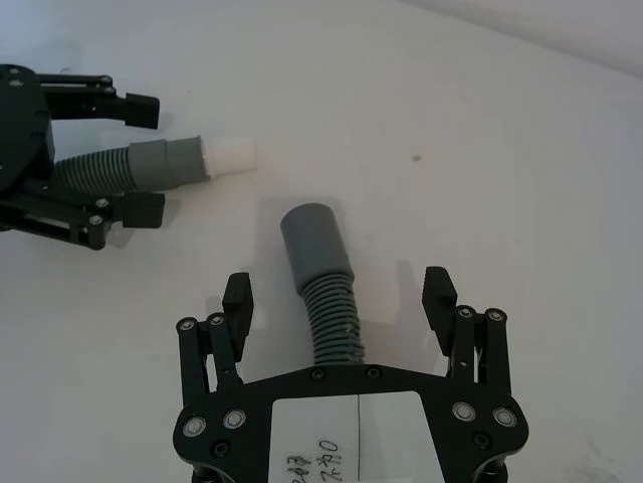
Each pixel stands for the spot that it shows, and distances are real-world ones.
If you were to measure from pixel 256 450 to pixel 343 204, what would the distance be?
0.13 meters

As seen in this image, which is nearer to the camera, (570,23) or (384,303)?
(384,303)

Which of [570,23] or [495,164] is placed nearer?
[495,164]

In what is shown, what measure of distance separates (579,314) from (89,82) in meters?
0.26

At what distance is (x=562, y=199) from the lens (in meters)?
0.21

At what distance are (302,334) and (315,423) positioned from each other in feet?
0.24

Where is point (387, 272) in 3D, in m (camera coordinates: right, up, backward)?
(0.030, -0.015, -0.188)

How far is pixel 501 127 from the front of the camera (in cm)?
23.3

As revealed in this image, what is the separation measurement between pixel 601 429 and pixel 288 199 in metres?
0.17

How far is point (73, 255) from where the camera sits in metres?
0.19

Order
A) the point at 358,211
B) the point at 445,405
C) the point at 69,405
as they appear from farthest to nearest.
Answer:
1. the point at 358,211
2. the point at 69,405
3. the point at 445,405

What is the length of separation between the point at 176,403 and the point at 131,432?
0.064 ft

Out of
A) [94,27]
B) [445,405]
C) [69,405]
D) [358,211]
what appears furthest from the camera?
[94,27]

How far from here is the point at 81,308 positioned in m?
0.18

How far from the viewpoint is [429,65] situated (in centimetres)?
25.8

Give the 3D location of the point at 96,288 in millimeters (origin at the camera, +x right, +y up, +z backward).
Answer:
(-106, -22, -183)

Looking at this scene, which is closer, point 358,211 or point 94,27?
point 358,211

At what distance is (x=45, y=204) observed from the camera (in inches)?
5.78

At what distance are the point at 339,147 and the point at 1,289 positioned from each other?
0.595 ft

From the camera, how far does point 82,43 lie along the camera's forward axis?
26.5cm

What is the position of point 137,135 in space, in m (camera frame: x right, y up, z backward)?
(-0.108, 0.061, -0.227)

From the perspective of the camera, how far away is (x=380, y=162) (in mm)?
219

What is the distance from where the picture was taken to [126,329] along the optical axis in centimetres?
17.5
